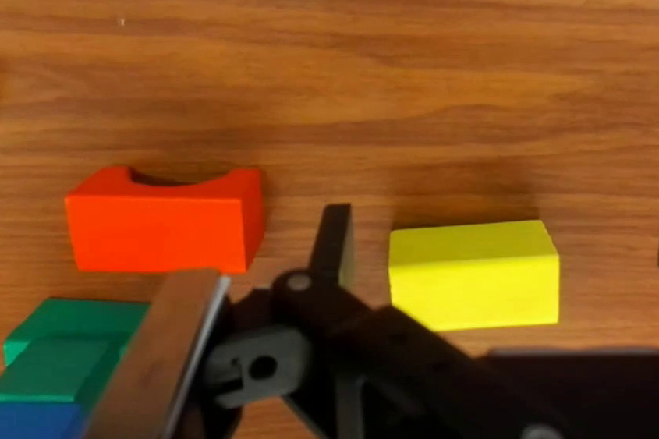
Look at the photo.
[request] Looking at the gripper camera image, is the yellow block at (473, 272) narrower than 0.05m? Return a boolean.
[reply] true
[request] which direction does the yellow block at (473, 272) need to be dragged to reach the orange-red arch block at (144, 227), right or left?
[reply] left
